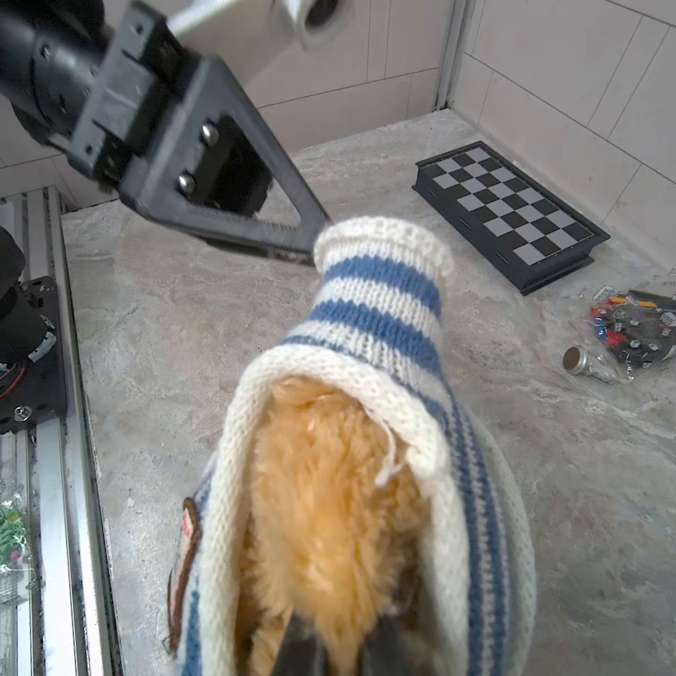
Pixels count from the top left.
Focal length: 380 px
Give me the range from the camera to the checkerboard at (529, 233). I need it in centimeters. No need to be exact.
48 centimeters
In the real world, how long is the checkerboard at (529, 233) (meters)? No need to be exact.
0.25 meters
